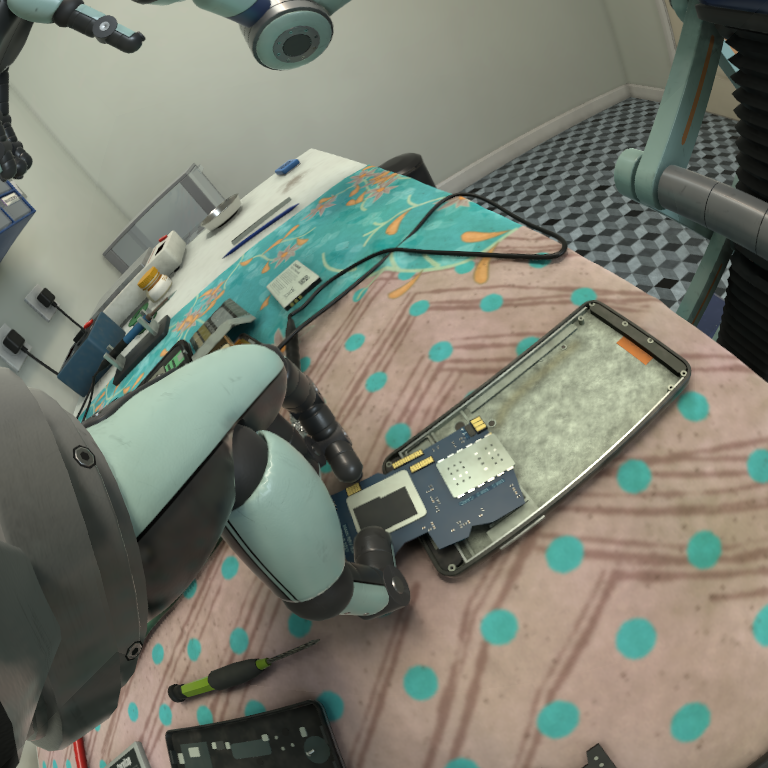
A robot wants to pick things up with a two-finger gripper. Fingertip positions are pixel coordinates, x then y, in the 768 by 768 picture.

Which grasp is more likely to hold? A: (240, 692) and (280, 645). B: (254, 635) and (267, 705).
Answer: B

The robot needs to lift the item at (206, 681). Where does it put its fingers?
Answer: [[234, 646], [248, 704]]

